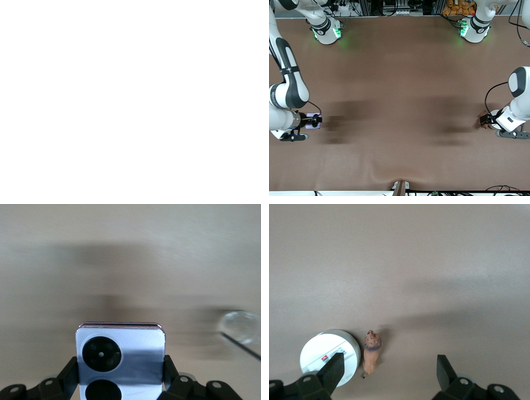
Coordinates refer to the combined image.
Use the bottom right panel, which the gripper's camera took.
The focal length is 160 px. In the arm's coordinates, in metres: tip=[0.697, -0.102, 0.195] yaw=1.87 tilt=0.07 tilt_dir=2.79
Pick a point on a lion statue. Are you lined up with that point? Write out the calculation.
Lion statue: at (372, 355)
Where the gripper would land: (392, 328)
Gap right in the image ≈ -0.041 m
Gap up in the image ≈ -0.040 m
Image right, in the arm's axes = (cos(yaw), sin(yaw)) = (cos(1.87), sin(1.87)) = (-0.295, 0.956)
Image up, in the arm's axes = (-sin(yaw), cos(yaw)) = (-0.956, -0.295)
Move = gap right × image right + gap up × image up = -0.041 × (-0.295, 0.956) + (-0.040) × (-0.956, -0.295) = (0.050, -0.027) m
Target = tip + move = (0.697, -0.102) + (0.050, -0.027) = (0.747, -0.129) m
Length of the move = √(0.050² + (-0.027)²) = 0.057 m
Lined up (within 0.02 m)? 0.057 ≥ 0.02, so no
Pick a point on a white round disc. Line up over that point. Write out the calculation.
White round disc: at (318, 350)
Where the gripper would land: (392, 328)
Gap right in the image ≈ -0.153 m
Gap up in the image ≈ -0.035 m
Image right, in the arm's axes = (cos(yaw), sin(yaw)) = (cos(1.87), sin(1.87)) = (-0.295, 0.956)
Image up, in the arm's axes = (-sin(yaw), cos(yaw)) = (-0.956, -0.295)
Move = gap right × image right + gap up × image up = -0.153 × (-0.295, 0.956) + (-0.035) × (-0.956, -0.295) = (0.079, -0.136) m
Target = tip + move = (0.697, -0.102) + (0.079, -0.136) = (0.776, -0.238) m
Length of the move = √(0.079² + (-0.136)²) = 0.157 m
Lined up already (within 0.02 m)? 0.157 ≥ 0.02, so no
